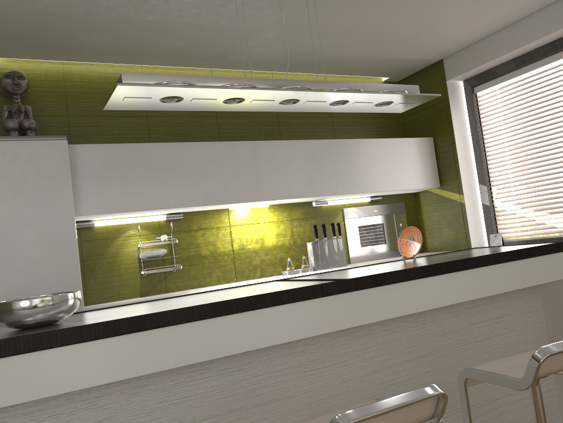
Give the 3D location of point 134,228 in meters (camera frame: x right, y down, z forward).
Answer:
(-1.00, 0.11, 3.60)

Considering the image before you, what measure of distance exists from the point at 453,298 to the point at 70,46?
2.63m

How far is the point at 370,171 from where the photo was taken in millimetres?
4164

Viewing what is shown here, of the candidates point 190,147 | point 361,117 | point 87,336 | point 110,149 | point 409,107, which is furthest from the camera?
point 361,117

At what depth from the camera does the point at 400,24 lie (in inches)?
139

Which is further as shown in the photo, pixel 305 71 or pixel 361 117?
pixel 361 117

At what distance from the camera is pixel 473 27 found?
3.73 metres

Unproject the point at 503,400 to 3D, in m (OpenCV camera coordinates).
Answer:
(1.17, 1.00, 2.78)

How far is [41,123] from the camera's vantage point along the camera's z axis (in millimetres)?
3404

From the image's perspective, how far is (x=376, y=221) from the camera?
4532mm

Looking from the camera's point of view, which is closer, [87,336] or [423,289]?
[87,336]

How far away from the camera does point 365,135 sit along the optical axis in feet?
15.1

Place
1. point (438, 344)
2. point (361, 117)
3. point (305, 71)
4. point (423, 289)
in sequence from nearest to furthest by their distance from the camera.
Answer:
point (423, 289) → point (438, 344) → point (305, 71) → point (361, 117)

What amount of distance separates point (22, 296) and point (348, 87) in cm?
203

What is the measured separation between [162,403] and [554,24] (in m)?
3.35

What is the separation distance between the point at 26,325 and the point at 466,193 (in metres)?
3.49

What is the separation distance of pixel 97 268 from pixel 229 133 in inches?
53.8

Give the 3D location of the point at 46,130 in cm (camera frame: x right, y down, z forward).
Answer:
(-151, -52, 341)

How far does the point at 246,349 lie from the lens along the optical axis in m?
1.94

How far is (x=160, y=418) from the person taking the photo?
197 cm

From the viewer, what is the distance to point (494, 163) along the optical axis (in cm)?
424

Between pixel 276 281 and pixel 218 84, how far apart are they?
3.35 feet
